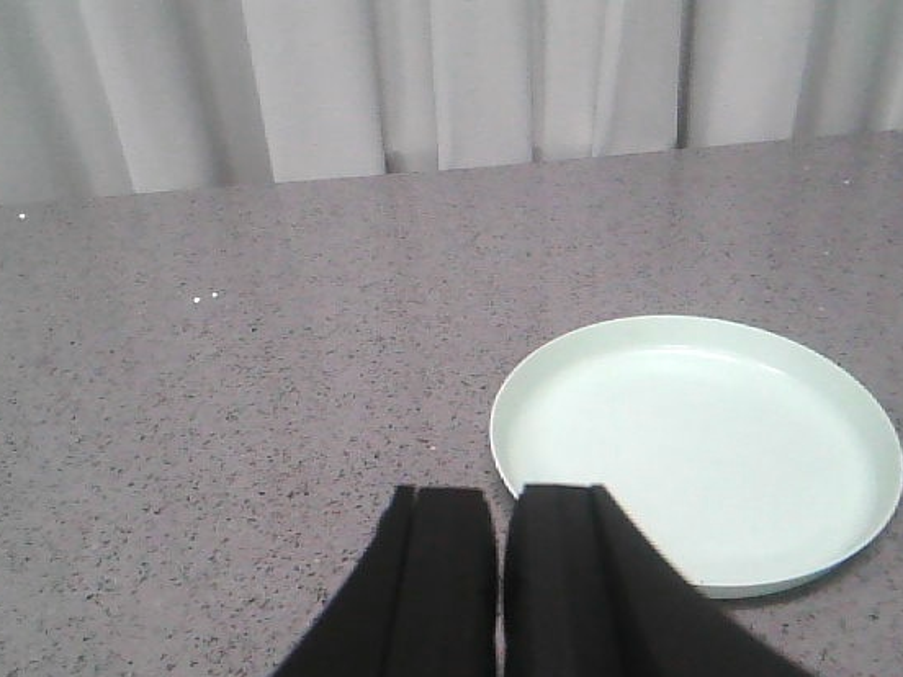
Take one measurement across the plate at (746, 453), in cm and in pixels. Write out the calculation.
True size ≈ 18.2 cm
Opposite edges: (532, 354), (877, 532)
Apparent size = √((877 - 532)² + (532 - 354)²) = 388 px
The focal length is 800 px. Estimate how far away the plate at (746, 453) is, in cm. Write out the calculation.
Distance from the camera = focal length · true size / apparent size = 800 · 18.2 / 388 = 37.5 cm
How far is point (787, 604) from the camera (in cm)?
31.6
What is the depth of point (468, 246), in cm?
57.2
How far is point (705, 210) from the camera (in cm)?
60.2
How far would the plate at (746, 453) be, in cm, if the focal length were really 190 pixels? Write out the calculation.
Distance from the camera = focal length · true size / apparent size = 190 · 18.2 / 388 = 8.9 cm
